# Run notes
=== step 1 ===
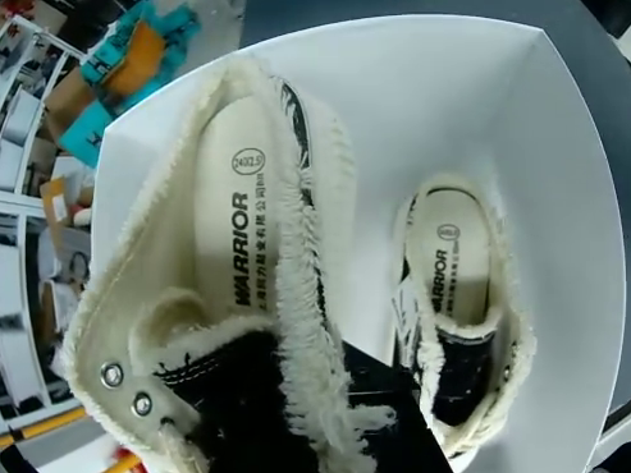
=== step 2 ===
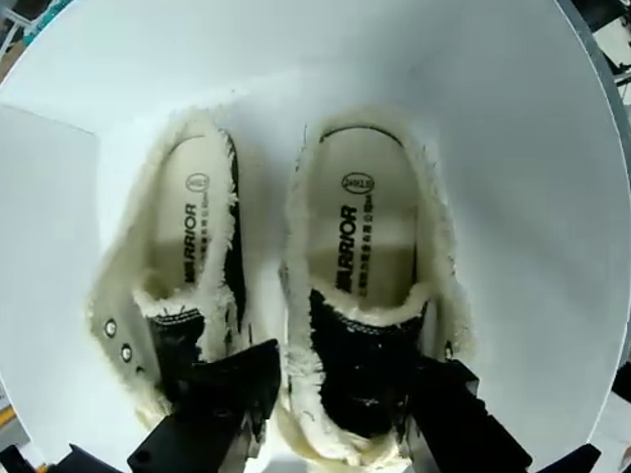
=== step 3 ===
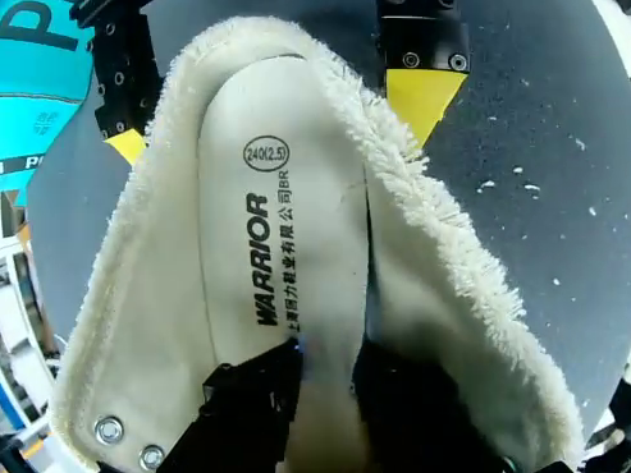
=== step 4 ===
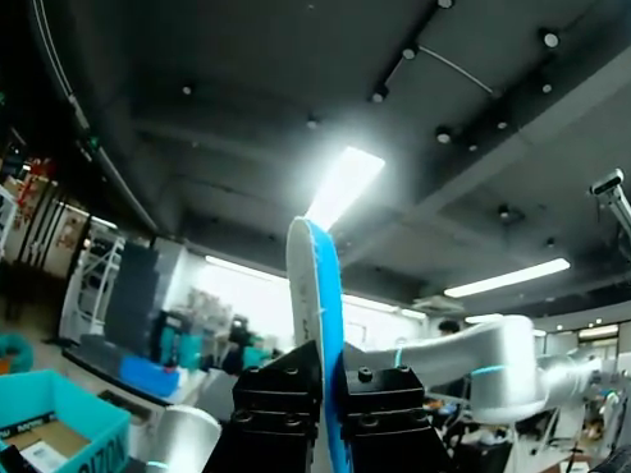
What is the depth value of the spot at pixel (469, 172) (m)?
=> 1.792 meters.
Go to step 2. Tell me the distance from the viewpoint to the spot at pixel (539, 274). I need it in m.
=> 0.179 meters.
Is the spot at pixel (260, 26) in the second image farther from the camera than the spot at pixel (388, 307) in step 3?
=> Yes.
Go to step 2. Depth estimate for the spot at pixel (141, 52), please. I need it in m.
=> 0.169 meters.
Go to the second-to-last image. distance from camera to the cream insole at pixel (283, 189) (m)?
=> 0.086 meters.
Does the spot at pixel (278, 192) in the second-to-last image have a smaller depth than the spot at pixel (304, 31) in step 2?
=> Yes.
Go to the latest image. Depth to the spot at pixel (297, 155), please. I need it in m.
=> 2.489 meters.
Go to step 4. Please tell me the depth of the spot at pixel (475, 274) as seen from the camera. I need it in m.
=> 3.530 meters.
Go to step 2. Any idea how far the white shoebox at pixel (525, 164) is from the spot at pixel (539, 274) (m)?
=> 0.099 meters.
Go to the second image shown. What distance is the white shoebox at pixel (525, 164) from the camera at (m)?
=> 0.176 meters.
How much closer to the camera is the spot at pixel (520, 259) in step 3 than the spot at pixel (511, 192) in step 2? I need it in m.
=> 0.090 meters.
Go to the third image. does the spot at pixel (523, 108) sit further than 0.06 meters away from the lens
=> Yes.
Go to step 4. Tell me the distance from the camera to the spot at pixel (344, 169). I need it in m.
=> 1.929 meters.
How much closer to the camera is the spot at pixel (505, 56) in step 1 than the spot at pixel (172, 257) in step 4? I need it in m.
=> 4.039 meters.
